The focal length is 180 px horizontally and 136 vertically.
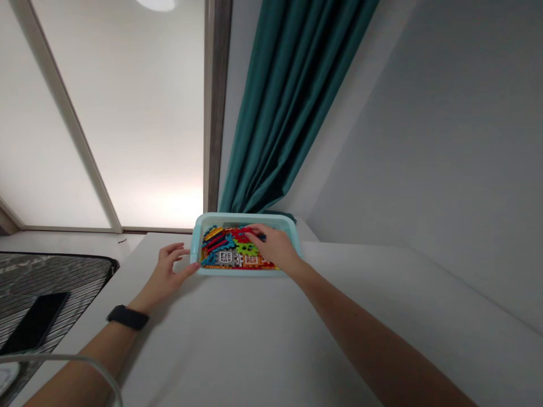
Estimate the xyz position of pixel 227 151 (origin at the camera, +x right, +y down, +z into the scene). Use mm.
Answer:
(-243, -386, 950)

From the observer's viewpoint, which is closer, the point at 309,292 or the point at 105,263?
the point at 309,292

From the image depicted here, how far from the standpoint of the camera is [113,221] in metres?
1.217

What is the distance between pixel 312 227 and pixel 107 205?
1.576 metres

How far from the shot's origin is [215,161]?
0.969m

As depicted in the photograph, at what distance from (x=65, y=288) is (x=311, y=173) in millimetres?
1345

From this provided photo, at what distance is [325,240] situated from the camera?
131.5cm

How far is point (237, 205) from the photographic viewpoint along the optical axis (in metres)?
1.050

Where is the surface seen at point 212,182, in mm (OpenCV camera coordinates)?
(-365, -174, 1052)

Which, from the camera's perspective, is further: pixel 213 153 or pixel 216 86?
pixel 213 153

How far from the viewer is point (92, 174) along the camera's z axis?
911mm

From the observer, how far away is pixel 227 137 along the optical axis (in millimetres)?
905

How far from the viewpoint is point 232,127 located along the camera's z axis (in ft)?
2.865

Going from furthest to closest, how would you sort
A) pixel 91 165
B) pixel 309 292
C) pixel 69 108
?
pixel 91 165
pixel 69 108
pixel 309 292

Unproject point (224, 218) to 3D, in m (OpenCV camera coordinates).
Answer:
(-0.120, 0.053, 0.443)

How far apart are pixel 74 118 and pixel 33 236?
150.3cm

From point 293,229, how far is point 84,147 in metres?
1.267

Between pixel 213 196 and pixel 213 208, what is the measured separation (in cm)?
12.8

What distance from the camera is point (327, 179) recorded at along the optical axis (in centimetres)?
119.4

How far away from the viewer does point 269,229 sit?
0.367m

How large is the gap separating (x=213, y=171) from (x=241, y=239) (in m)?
0.745

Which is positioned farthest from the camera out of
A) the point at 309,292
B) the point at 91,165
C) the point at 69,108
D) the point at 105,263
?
the point at 91,165

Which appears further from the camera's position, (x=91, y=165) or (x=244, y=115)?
(x=91, y=165)
